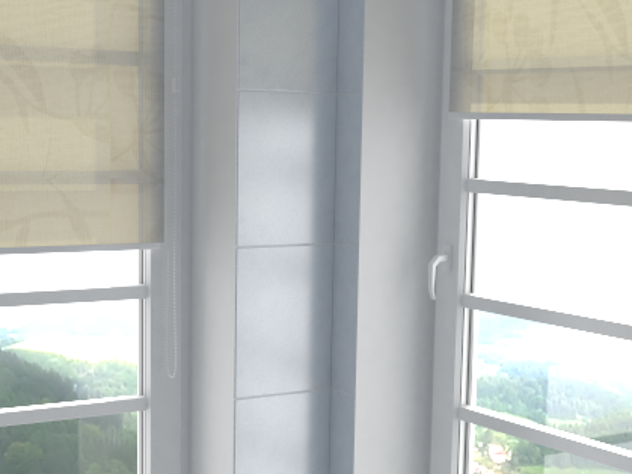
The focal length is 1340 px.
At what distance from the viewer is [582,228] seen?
2.65 meters

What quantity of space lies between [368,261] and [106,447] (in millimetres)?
718

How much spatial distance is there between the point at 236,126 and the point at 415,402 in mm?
758

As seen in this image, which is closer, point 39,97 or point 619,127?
point 619,127

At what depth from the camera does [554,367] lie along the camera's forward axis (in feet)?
8.94

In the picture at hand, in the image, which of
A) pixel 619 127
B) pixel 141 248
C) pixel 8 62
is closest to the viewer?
pixel 619 127

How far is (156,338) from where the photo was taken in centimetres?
301

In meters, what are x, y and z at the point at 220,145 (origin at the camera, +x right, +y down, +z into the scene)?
(-0.20, -0.20, 2.92)

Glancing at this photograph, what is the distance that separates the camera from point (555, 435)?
272 centimetres

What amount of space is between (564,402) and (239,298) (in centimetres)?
73

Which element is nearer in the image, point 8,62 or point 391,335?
point 8,62

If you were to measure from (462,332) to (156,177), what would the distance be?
2.49 ft

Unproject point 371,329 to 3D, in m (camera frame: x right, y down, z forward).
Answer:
(0.12, 0.21, 2.98)

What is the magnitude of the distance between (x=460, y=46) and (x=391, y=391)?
0.78m

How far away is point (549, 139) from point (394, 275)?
496mm

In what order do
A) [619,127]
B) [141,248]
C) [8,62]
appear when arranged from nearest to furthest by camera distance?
[619,127]
[8,62]
[141,248]

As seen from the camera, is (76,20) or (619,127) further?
(76,20)

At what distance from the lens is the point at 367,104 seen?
2.92m

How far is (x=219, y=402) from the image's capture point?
117 inches

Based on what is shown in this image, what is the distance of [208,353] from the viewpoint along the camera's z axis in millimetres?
3004

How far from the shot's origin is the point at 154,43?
293 cm

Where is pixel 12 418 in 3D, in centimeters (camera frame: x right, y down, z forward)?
(-65, 39, 285)

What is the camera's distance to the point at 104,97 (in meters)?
2.88
